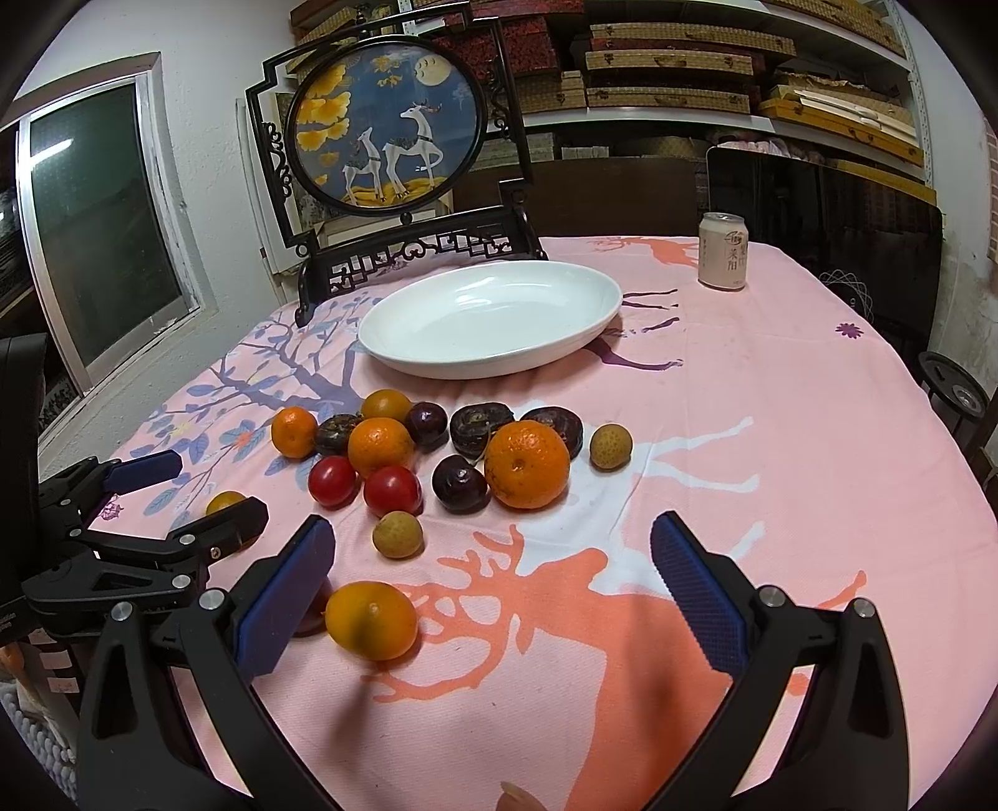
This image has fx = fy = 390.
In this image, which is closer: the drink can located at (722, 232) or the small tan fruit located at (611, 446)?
the small tan fruit
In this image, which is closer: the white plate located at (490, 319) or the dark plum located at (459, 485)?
the dark plum
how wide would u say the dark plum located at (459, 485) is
3.3 centimeters
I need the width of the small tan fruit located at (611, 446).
2.4 centimeters
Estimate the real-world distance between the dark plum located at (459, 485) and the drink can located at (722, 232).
40.7 centimeters
